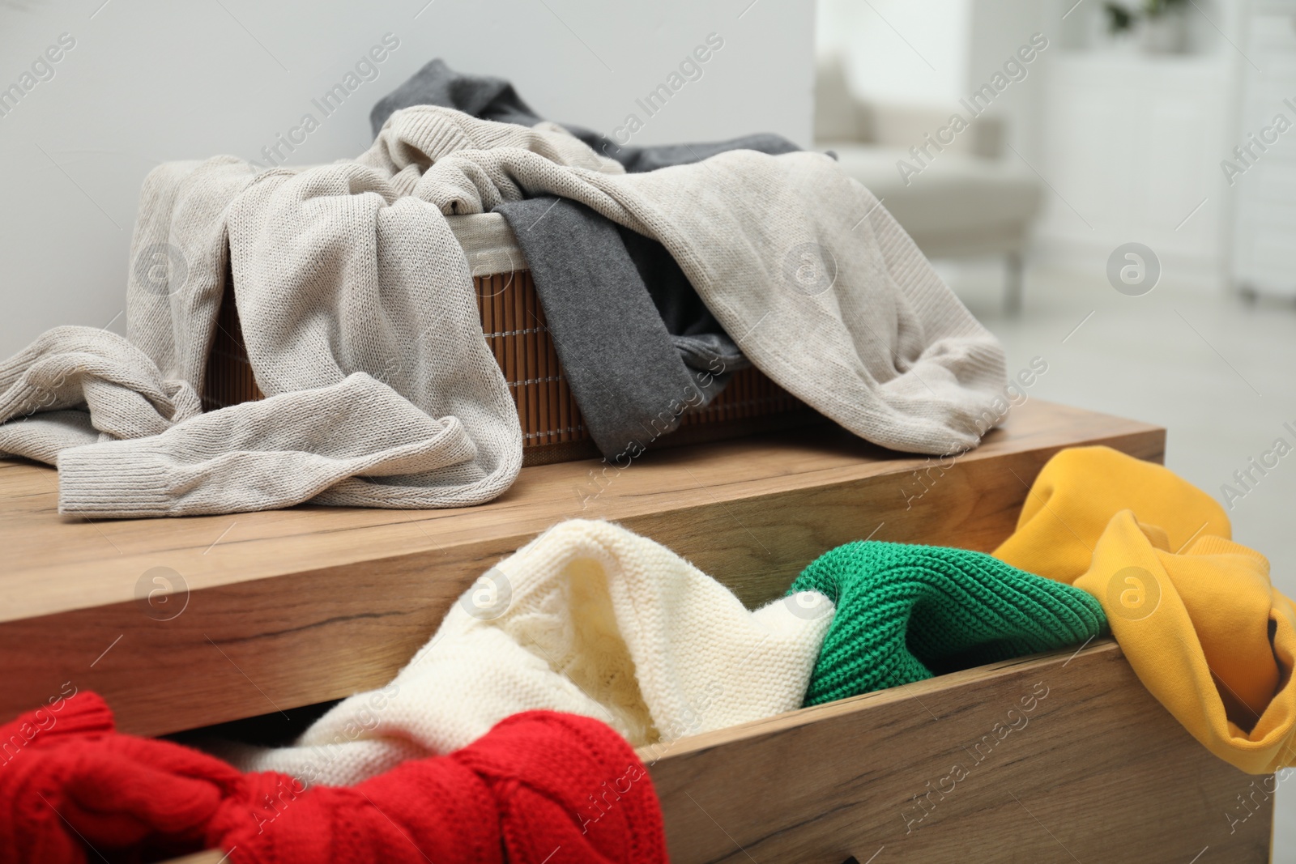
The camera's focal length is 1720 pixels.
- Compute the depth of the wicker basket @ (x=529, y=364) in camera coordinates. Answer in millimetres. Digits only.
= 1084
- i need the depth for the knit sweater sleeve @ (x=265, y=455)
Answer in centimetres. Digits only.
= 99.3
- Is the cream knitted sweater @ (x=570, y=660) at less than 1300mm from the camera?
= yes
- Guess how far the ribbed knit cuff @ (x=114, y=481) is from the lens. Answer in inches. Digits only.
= 37.9
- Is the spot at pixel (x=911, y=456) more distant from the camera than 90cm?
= yes
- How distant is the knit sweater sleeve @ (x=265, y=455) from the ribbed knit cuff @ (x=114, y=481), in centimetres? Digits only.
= 8.4
